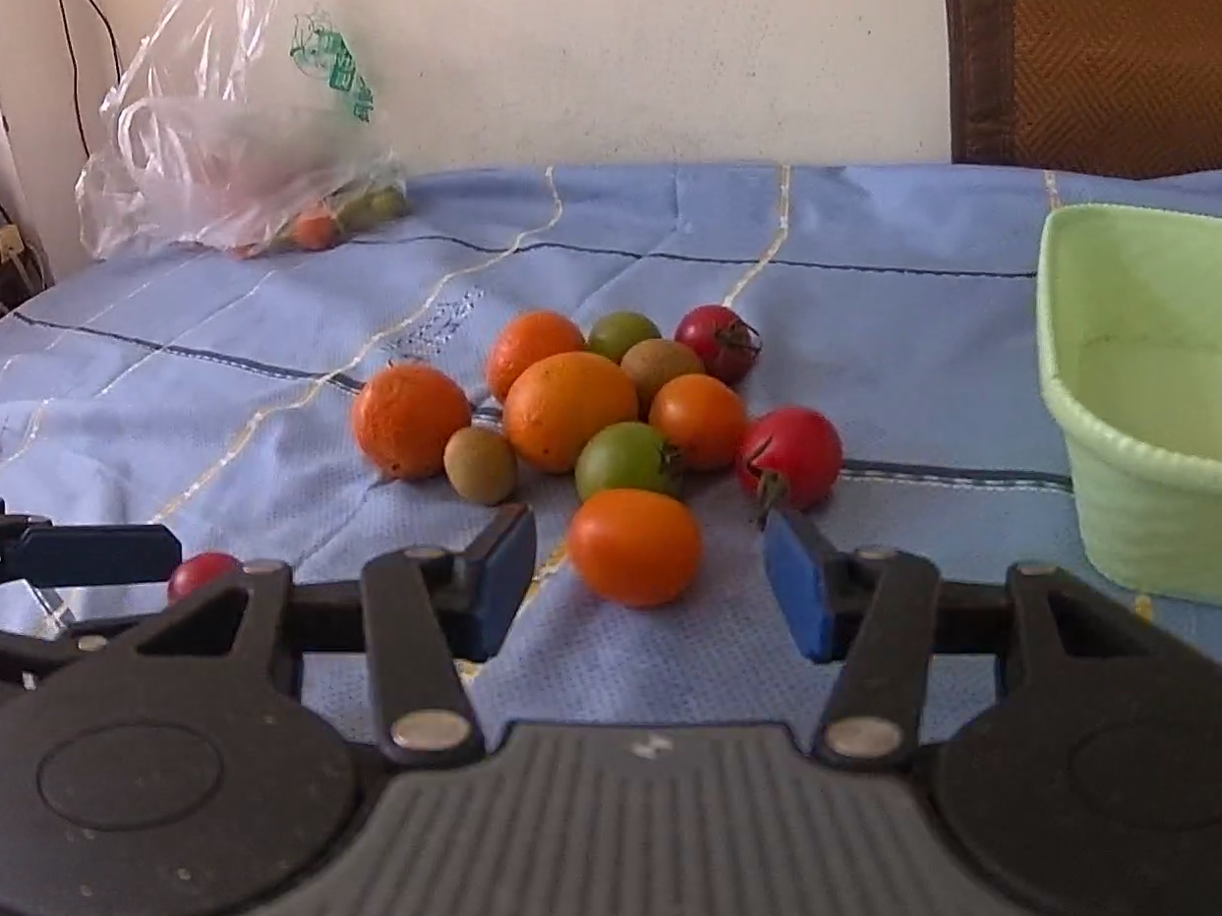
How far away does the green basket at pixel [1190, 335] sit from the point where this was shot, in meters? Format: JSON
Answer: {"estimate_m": 0.232}
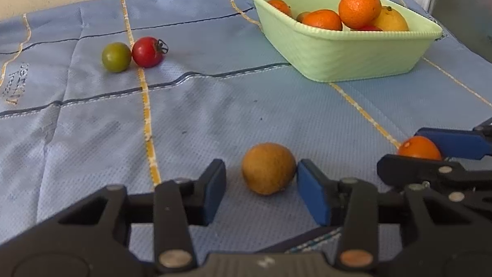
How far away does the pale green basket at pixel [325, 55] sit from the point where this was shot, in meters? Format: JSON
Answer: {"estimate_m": 0.240}
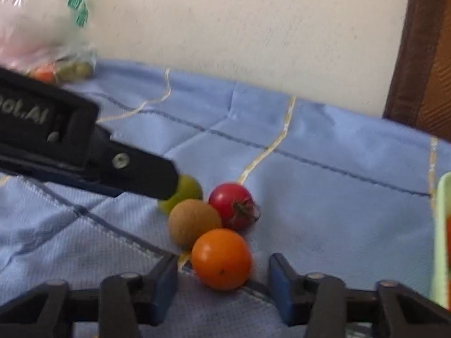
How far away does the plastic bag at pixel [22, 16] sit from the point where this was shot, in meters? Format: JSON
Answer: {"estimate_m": 0.365}
